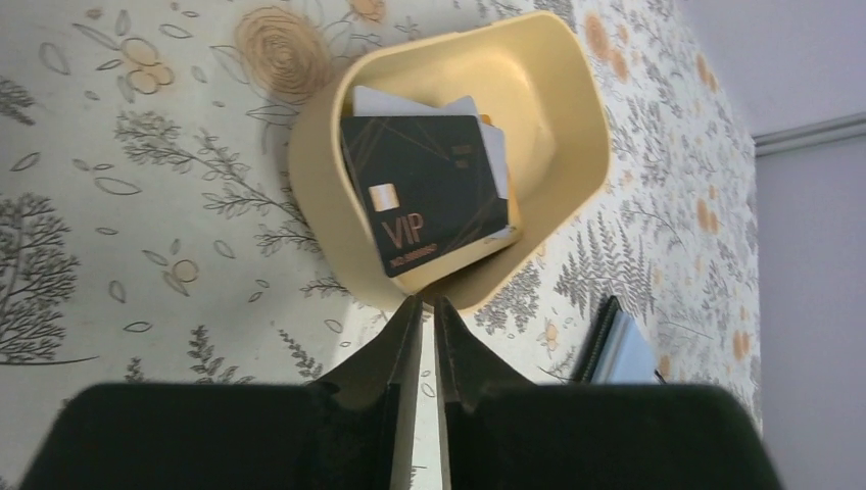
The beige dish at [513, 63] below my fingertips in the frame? no
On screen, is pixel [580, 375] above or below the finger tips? below
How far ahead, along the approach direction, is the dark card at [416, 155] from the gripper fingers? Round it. 2 inches
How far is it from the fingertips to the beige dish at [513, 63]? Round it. 7 inches
